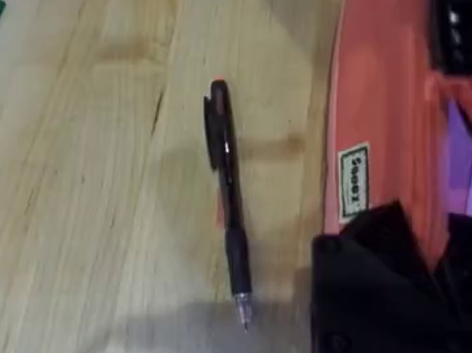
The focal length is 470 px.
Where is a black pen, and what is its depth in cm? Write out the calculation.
Location: (219, 124)
Endpoints: (213, 81), (244, 327)
Apparent size = √((244 - 213)² + (327 - 81)²) = 248 px
Physical size ≈ 14.3 cm
Distance from the camera = focal length · physical size / apparent size = 470 · 14.3 / 248 = 27.1 cm
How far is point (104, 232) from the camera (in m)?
0.261
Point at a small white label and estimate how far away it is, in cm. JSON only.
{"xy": [352, 175], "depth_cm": 21.0}
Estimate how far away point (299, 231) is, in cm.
26.3
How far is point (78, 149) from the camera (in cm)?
27.7
